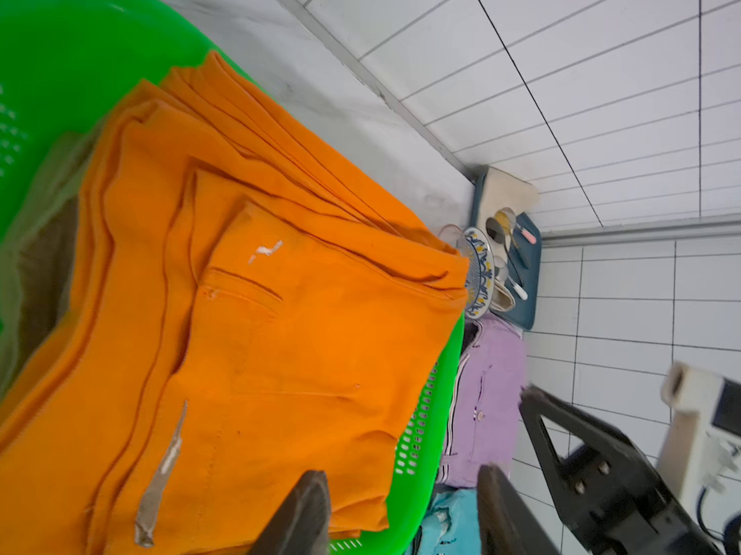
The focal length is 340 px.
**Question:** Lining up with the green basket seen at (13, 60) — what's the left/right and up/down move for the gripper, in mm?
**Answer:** 165 mm left; 104 mm up

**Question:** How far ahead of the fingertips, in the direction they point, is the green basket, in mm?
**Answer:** 116 mm

